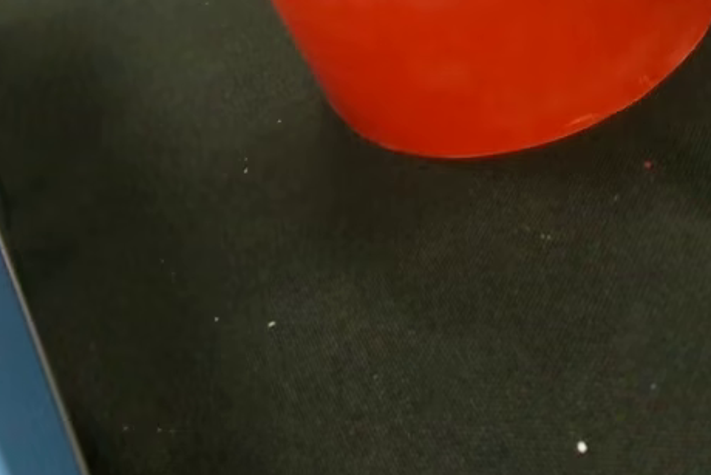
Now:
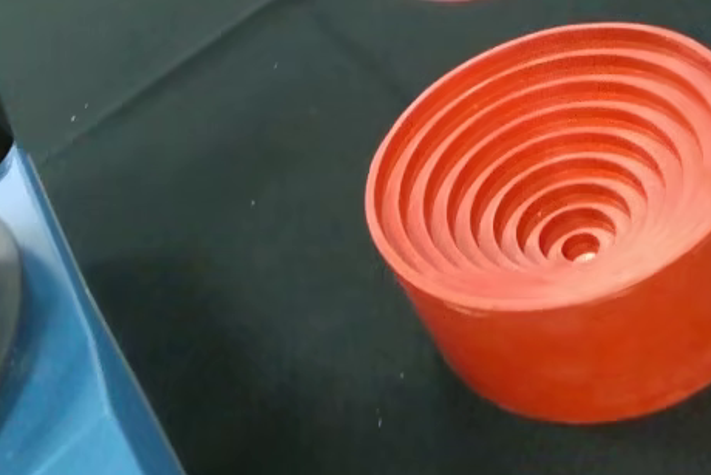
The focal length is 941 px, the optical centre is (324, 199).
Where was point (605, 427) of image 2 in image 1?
[494, 161]
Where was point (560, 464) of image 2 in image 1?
[436, 202]
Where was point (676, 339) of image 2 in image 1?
[578, 32]
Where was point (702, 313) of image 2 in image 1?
out of view
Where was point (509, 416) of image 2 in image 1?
[388, 156]
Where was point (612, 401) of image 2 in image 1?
[502, 123]
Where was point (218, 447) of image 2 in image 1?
[68, 202]
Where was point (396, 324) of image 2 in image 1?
[282, 70]
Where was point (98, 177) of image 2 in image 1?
out of view
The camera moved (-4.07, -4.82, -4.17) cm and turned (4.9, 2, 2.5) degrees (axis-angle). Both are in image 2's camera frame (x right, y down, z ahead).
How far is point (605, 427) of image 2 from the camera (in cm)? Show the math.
In image 1: (494, 161)
Lens distortion: small
Without the rotation = (494, 161) rotated by (-4.9, -2, -2.5) degrees = (460, 235)
Shift in y = 235 - 427 = -192 px
Pixels from centre = 235 - 199 = 36 px
Depth = (focal length × move down - pixels from centre × move ahead) / shift = (941 × (-4.82) - 36 × (-4.17)) / (-192) = (-4535.62 - (-150.12)) / (-192) = -4385.5 / (-192) = 22.8 cm
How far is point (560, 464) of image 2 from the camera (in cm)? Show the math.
In image 1: (436, 202)
Lens distortion: small
Without the rotation = (436, 202) rotated by (-4.9, -2, -2.5) degrees = (405, 278)
Shift in y = 278 - 464 = -186 px
Pixels from centre = 278 - 199 = 79 px
Depth = (focal length × move down - pixels from centre × move ahead) / shift = (941 × (-4.82) - 79 × (-4.17)) / (-186) = (-4535.62 - (-329.43)) / (-186) = -4206.19 / (-186) = 22.6 cm
